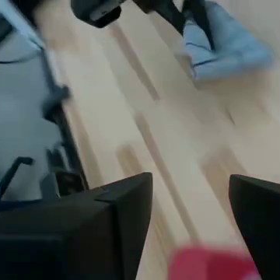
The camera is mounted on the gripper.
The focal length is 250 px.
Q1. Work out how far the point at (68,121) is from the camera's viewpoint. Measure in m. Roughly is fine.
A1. around 0.40 metres

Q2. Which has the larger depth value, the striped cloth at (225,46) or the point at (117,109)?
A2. the point at (117,109)

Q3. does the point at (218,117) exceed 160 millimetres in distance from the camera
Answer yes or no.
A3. yes

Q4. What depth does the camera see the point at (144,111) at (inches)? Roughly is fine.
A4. around 13 inches

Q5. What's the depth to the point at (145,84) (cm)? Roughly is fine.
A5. around 34 centimetres

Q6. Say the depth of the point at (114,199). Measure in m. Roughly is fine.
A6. around 0.07 metres

